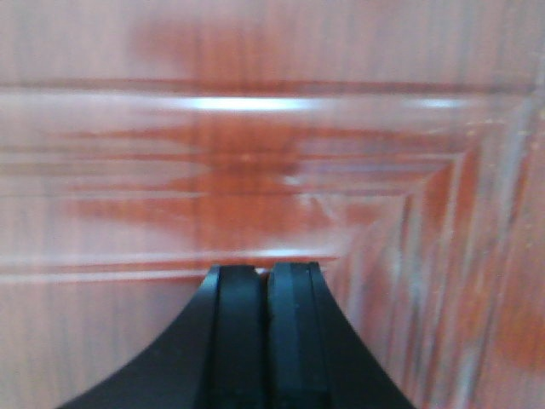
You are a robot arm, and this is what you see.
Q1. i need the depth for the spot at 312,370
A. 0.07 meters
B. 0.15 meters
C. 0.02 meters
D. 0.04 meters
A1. A.

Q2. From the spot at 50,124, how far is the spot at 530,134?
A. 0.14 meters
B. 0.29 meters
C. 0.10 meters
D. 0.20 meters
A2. A.

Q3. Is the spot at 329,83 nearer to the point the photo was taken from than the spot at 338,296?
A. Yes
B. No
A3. A.

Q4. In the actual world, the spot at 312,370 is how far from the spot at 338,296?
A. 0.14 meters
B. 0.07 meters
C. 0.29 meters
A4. B.

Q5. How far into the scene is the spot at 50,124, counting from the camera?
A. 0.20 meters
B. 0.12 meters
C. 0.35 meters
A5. B.

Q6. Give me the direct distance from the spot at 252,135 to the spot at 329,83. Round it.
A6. 0.03 meters

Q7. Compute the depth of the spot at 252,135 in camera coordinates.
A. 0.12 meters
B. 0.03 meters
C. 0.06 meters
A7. A.

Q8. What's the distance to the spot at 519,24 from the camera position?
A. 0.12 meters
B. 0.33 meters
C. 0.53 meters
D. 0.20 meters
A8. A.

